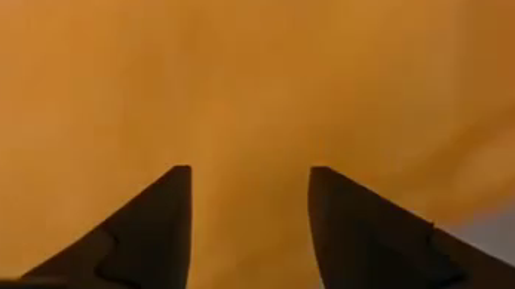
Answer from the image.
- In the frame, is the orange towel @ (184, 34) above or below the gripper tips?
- In the frame, the orange towel @ (184, 34) is above the gripper tips.
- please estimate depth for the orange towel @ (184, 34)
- The depth of the orange towel is 13.2 centimetres.
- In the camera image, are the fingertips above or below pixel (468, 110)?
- In the camera image, the fingertips are below pixel (468, 110).
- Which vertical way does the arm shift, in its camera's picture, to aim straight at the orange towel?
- In the wrist camera frame, the gripper points at the orange towel by going up.
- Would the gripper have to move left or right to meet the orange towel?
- Measured against the claw, the orange towel lies left.
